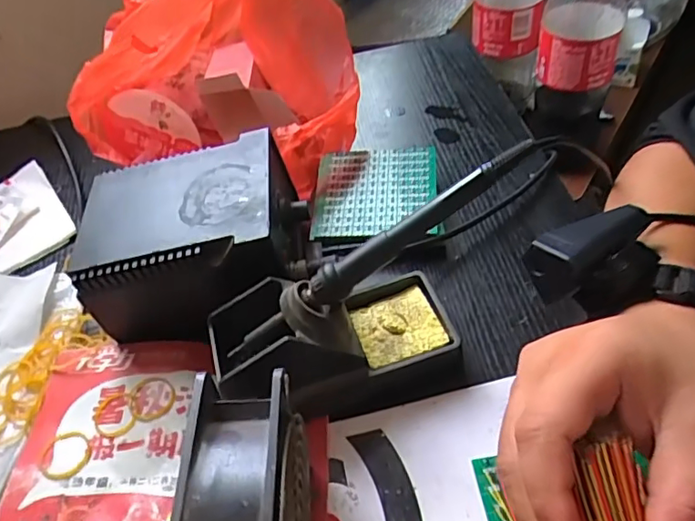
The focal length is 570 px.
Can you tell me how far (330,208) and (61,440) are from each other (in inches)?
9.94

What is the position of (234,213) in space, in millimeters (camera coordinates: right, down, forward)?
(-74, -31, 369)

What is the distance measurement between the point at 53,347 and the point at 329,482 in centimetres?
23.5

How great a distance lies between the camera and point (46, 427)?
1.241 feet

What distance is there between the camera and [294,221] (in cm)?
41.0

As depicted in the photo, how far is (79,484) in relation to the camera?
1.150ft

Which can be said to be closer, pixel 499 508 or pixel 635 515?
pixel 635 515

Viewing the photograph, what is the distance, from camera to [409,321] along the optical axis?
38.2cm

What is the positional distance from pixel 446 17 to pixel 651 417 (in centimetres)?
97.0

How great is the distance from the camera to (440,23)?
104.7 cm

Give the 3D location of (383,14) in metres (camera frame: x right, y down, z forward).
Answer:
(0.065, -0.449, 1.030)

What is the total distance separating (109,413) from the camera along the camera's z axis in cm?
38.1

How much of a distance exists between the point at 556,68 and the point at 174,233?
583mm

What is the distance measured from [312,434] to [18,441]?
19.8cm

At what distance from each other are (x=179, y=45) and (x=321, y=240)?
9.97 inches

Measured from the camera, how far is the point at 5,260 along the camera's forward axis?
19.61 inches

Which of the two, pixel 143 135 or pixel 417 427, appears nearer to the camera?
pixel 417 427

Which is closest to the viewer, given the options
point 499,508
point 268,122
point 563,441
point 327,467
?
point 563,441

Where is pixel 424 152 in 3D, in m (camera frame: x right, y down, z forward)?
(0.065, -0.092, 0.479)

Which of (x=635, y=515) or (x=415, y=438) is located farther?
(x=415, y=438)

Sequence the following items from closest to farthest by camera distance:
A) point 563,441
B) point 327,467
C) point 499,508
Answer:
point 563,441 < point 499,508 < point 327,467

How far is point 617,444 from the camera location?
0.214m

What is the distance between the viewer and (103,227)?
1.236ft
